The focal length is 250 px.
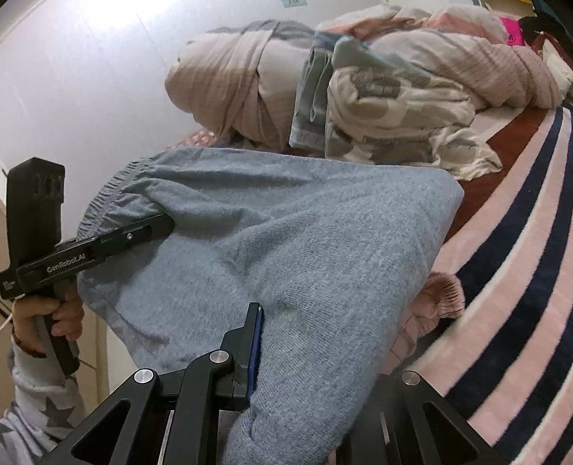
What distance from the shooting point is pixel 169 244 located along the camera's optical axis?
0.606 feet

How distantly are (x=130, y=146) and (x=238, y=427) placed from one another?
2.05m

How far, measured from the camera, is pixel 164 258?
0.581ft

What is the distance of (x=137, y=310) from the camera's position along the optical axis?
0.500 feet

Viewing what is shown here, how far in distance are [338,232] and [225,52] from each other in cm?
46.6

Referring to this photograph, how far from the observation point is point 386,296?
7.6 cm

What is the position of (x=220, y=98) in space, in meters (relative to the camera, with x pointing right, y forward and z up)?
(-0.121, 0.403, 0.257)

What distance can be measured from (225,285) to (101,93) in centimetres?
197.1

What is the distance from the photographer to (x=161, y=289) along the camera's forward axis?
15.9 cm

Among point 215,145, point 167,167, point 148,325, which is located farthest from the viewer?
point 215,145

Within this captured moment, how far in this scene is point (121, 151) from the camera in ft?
4.98

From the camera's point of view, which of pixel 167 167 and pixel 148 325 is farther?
pixel 167 167

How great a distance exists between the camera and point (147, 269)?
17.4 centimetres

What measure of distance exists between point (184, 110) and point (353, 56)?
1.273 ft

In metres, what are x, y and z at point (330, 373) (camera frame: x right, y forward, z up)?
(0.013, 0.061, -0.040)

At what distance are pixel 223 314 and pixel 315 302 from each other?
7.2 centimetres

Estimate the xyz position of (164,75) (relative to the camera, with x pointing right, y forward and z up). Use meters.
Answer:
(-0.913, 1.424, 1.238)

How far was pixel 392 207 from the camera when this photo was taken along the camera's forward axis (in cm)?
10.2

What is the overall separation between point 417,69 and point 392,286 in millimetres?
350

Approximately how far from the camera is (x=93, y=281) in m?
0.17

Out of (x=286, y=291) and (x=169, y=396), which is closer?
(x=169, y=396)

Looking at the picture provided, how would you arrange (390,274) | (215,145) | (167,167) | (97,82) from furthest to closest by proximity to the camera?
1. (97,82)
2. (215,145)
3. (167,167)
4. (390,274)

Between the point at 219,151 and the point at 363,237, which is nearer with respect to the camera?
the point at 363,237
